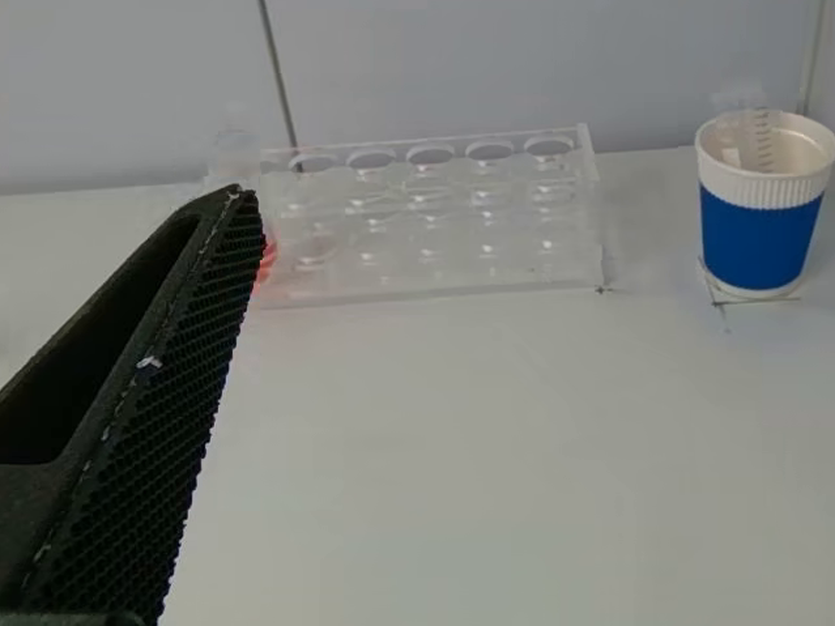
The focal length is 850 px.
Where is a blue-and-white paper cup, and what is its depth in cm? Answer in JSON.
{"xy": [763, 200], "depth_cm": 44.8}
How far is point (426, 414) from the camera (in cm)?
43.7
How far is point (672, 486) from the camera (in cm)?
39.0
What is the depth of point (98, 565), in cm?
7.7
